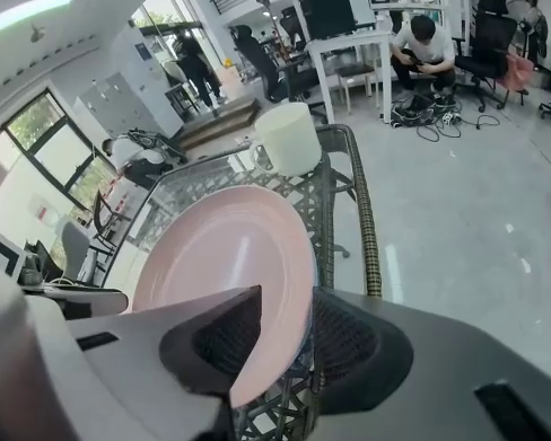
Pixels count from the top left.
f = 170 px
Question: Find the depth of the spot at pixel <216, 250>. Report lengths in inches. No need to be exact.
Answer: 7 in

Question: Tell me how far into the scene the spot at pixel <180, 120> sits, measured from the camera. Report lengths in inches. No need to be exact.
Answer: 112 in

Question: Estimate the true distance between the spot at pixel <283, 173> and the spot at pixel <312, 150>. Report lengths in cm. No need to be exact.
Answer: 6 cm

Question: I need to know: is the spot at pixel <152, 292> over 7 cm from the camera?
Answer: Yep

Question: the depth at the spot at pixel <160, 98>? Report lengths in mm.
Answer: 2439 mm

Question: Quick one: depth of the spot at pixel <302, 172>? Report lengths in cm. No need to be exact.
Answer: 25 cm

